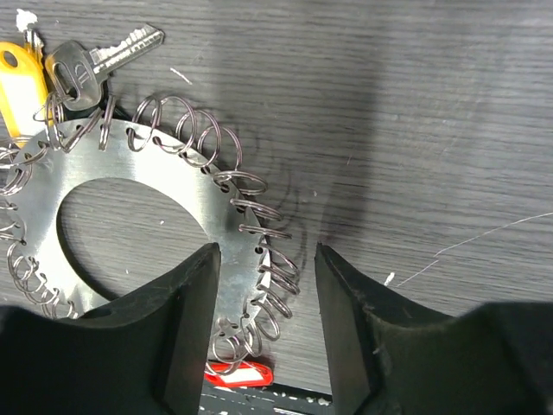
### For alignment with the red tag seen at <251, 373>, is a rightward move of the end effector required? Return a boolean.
False

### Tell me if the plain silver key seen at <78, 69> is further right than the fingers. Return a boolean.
False

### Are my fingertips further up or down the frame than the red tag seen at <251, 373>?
Up.

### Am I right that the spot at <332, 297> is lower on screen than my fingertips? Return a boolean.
True.

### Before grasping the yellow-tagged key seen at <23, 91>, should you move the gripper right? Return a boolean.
False

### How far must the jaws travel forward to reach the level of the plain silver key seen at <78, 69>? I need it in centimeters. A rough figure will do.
5 cm.

